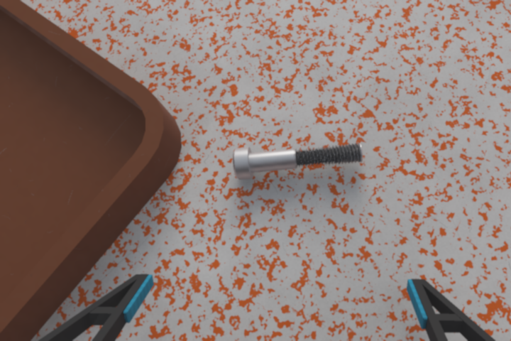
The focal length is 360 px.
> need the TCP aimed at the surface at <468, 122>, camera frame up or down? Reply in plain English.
The gripper should go up.
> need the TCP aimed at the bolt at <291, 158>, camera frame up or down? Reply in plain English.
The gripper should go up.
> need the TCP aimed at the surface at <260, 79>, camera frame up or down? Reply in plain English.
The gripper should go up.
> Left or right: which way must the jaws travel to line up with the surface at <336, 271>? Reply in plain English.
Pretty sure it's right.
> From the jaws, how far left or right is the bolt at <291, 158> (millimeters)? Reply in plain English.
3 millimetres right.
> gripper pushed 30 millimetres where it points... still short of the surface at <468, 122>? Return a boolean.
true
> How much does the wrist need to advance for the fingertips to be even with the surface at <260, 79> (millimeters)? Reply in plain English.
About 62 millimetres, forward only.
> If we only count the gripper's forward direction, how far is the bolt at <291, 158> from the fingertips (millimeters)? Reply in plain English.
28 millimetres ahead.
